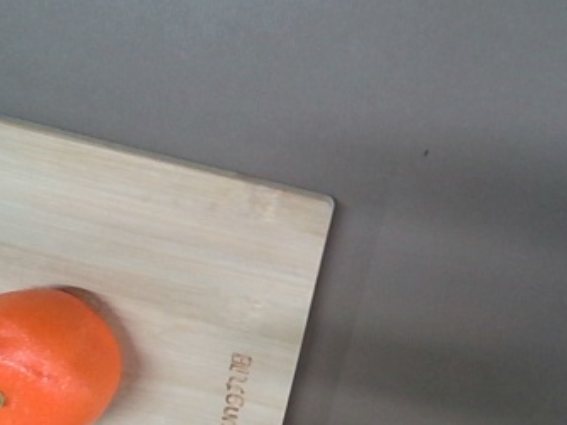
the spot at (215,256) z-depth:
31.2 centimetres
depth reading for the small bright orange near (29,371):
27.9 centimetres
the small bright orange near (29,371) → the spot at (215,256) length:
9.4 centimetres
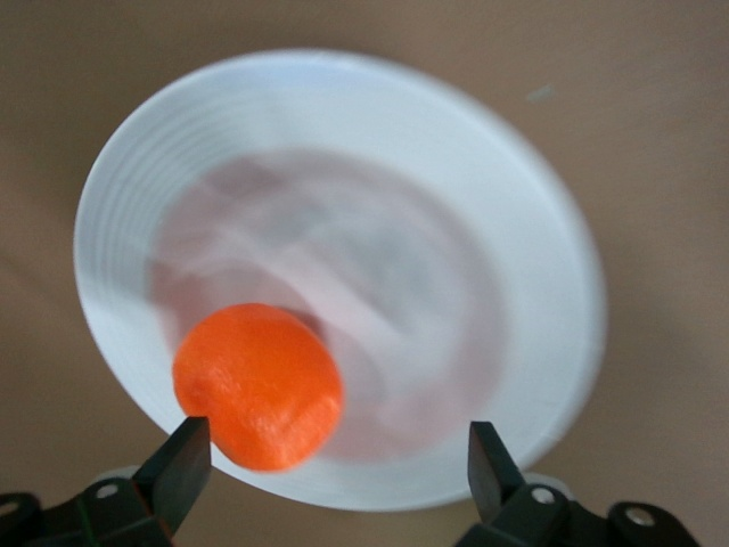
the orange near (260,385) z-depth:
16.9 centimetres
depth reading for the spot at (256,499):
28.5 centimetres
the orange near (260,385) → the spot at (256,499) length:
15.8 centimetres
